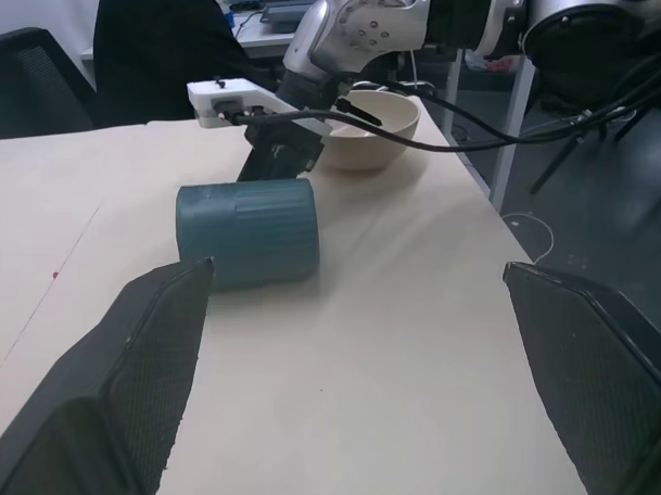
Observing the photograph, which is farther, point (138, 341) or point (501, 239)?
point (501, 239)

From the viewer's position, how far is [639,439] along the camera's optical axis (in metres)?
0.061

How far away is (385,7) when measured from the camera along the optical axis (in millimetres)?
314

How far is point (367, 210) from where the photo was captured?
0.430 m

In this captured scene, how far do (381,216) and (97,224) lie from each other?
0.298m

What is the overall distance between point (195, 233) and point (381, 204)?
0.197 meters

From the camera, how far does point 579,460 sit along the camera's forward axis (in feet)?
0.242

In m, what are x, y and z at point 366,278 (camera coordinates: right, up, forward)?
(0.029, -0.025, 0.352)

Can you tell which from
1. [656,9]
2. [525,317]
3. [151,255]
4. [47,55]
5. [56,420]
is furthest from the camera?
[47,55]

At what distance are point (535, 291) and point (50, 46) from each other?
43.36 inches

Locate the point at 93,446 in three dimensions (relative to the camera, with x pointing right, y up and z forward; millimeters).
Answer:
(-34, -29, 61)

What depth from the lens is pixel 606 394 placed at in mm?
67

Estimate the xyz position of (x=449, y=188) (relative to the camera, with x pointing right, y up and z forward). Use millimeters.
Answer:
(127, 63, 455)

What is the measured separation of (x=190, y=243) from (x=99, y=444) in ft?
0.861

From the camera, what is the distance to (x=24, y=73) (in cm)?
85.8

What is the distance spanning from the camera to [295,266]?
33.8 cm

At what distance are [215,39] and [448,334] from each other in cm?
83.2

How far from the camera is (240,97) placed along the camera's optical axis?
12.55 inches

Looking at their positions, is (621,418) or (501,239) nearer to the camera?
(621,418)

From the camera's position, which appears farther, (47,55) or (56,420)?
(47,55)

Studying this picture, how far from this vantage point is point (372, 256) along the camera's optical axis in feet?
1.226

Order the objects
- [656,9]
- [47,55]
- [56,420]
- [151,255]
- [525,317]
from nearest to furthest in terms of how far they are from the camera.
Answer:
[56,420], [525,317], [656,9], [151,255], [47,55]

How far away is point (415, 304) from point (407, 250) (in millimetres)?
65
